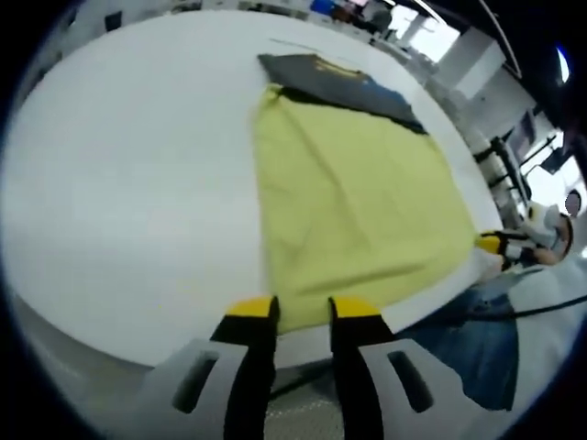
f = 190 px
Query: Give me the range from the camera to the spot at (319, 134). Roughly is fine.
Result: 20 centimetres
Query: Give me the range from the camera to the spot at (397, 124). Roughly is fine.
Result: 30 centimetres
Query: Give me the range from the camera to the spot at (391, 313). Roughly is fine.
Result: 14 centimetres
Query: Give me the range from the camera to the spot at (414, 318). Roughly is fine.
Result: 15 centimetres
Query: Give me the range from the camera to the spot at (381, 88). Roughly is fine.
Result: 35 centimetres
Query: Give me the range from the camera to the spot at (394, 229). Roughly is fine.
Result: 18 centimetres
